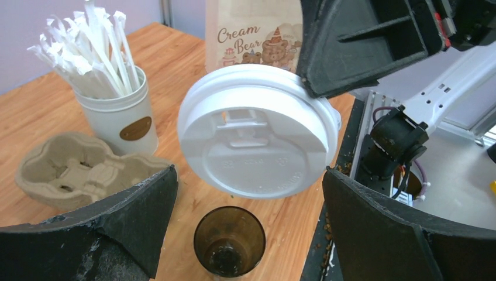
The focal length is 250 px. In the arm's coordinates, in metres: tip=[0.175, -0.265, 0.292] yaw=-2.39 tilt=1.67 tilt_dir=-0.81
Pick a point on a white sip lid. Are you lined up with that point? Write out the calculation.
White sip lid: pixel (257, 131)
Where the gripper would land if lowered straight down: (250, 172)
Offset right in the image ≈ 0.001 m
Offset up in the image ≈ -0.005 m (measured parallel to the ground, though from here the point appears above the landing spot)
Image right, in the arm's axes = (cos(yaw), sin(yaw)) = (cos(-2.39), sin(-2.39)) = (-0.731, -0.683)
Image up, in the arm's axes = (-sin(yaw), cos(yaw)) = (0.683, -0.731)
Move = offset right * image right + offset up * image up = 0.001 * (-0.731, -0.683) + (-0.005) * (0.683, -0.731) = (-0.004, 0.003) m
New position = tip + move = (0.175, -0.265) + (-0.004, 0.003) = (0.171, -0.262) m
Length of the move = sqrt((-0.004)^2 + 0.003^2) = 0.005 m
Lined up (within 0.02 m)? 0.005 < 0.02, so yes
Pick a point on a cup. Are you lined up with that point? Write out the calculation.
Cup: pixel (230, 234)
Where the gripper would land if lowered straight down: (250, 172)
Offset right in the image ≈ -0.005 m
Offset up in the image ≈ 0.078 m (measured parallel to the ground, though from here the point appears below the landing spot)
Image right, in the arm's axes = (cos(yaw), sin(yaw)) = (cos(-2.39), sin(-2.39)) = (-0.731, -0.683)
Image up, in the arm's axes = (-sin(yaw), cos(yaw)) = (0.683, -0.731)
Move = offset right * image right + offset up * image up = -0.005 * (-0.731, -0.683) + 0.078 * (0.683, -0.731) = (0.057, -0.054) m
New position = tip + move = (0.175, -0.265) + (0.057, -0.054) = (0.232, -0.319) m
Length of the move = sqrt(0.057^2 + (-0.054)^2) = 0.079 m
Lined up (within 0.02 m)? 0.079 >= 0.02, so no
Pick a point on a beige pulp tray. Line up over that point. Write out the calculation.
Beige pulp tray: pixel (73, 172)
Where the gripper would land if lowered straight down: (250, 172)
Offset right in the image ≈ -0.256 m
Offset up in the image ≈ 0.148 m
Image right, in the arm's axes = (cos(yaw), sin(yaw)) = (cos(-2.39), sin(-2.39)) = (-0.731, -0.683)
Image up, in the arm's axes = (-sin(yaw), cos(yaw)) = (0.683, -0.731)
Move = offset right * image right + offset up * image up = -0.256 * (-0.731, -0.683) + 0.148 * (0.683, -0.731) = (0.288, 0.067) m
New position = tip + move = (0.175, -0.265) + (0.288, 0.067) = (0.463, -0.198) m
Length of the move = sqrt(0.288^2 + 0.067^2) = 0.296 m
Lined up before the move (within 0.02 m)? 0.296 >= 0.02, so no
